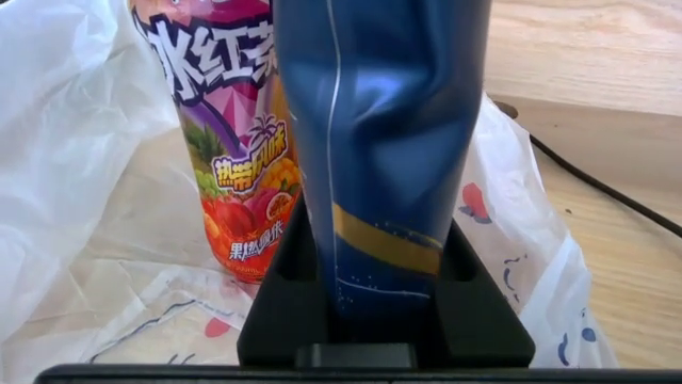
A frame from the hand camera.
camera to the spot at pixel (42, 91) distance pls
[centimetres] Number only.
16.5
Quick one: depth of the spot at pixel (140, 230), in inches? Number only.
8.0
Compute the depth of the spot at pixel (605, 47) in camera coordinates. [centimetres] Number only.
31.3
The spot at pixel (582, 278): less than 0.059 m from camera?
no
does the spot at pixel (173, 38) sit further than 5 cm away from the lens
yes
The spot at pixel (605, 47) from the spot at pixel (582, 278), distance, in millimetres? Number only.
283
